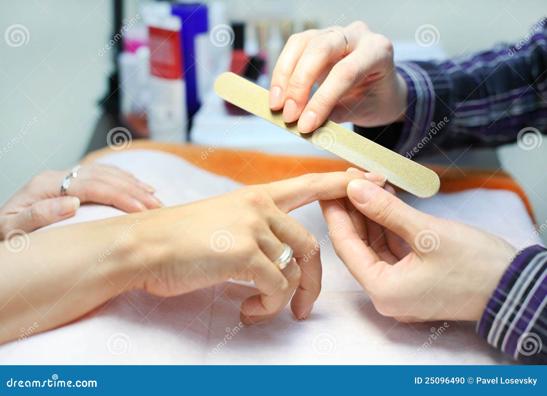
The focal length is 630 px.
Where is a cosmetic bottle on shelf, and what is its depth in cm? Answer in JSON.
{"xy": [167, 81], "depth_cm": 71.2}
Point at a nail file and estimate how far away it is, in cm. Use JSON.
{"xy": [334, 139], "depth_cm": 46.2}
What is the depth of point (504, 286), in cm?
42.9
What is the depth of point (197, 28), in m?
0.744
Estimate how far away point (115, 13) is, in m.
0.811
